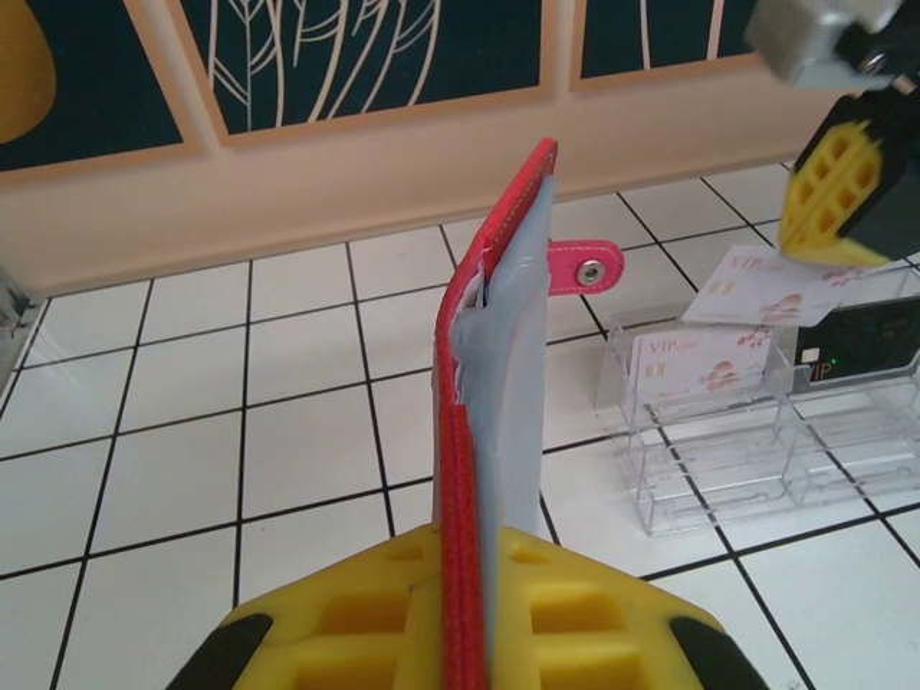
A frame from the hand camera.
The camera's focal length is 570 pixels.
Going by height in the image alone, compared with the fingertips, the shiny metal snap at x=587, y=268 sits higher.
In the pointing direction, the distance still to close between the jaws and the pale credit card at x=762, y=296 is 21.1 cm.
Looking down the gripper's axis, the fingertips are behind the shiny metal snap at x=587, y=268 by 9.5 cm.
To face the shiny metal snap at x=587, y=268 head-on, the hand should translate 3.7 cm right and 1.8 cm up.
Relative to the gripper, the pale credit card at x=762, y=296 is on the right.
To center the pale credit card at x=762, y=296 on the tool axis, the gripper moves 15.9 cm right and 3.6 cm down.
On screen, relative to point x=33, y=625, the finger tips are higher.
